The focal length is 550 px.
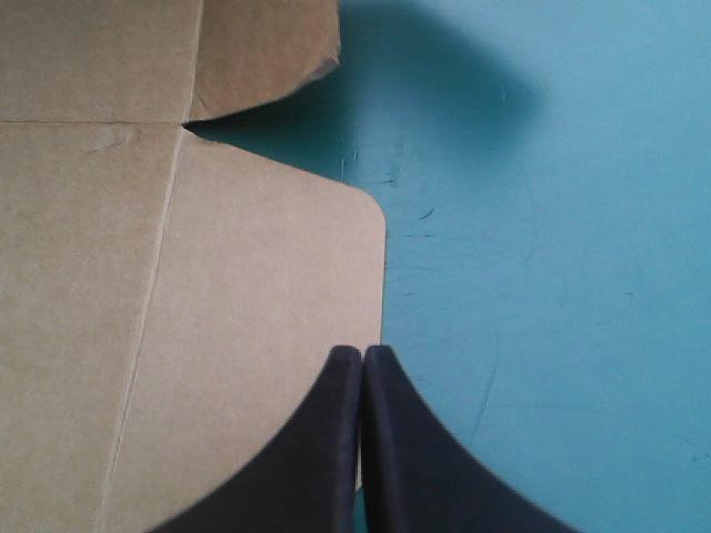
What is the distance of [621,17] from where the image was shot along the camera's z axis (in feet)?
0.858

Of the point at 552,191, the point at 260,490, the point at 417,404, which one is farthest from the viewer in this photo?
the point at 552,191

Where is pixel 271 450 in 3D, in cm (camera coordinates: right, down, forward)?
(-1.2, 3.0, 7.8)

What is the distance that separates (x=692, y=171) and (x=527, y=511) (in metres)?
0.217

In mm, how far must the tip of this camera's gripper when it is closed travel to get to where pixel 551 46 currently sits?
205

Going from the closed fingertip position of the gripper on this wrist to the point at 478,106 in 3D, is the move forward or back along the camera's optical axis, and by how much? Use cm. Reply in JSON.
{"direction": "forward", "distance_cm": 12.6}

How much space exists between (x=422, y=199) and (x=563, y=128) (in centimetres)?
7.2

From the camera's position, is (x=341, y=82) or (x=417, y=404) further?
(x=341, y=82)

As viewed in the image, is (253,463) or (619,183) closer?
(253,463)

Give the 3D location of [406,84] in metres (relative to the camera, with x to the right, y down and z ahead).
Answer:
(0.024, -0.072, 0.254)

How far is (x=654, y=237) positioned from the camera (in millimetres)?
222

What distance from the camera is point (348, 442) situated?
0.081m

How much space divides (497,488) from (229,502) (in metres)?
0.033

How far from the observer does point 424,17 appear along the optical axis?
266 millimetres

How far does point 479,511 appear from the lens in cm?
6.3

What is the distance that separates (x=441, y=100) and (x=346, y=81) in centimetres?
4.5

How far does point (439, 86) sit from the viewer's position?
25.3 centimetres

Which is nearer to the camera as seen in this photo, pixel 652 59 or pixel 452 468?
pixel 452 468

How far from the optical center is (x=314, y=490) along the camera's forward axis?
0.221 ft

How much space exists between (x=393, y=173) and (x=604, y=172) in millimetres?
89

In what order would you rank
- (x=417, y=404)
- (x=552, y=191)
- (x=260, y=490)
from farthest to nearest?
1. (x=552, y=191)
2. (x=417, y=404)
3. (x=260, y=490)

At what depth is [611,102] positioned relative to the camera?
0.247m

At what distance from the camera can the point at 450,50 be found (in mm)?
259

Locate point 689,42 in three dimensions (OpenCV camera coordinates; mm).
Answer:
(155, -91, 255)

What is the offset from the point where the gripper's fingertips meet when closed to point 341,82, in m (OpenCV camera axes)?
(-0.007, -0.106, 0.133)
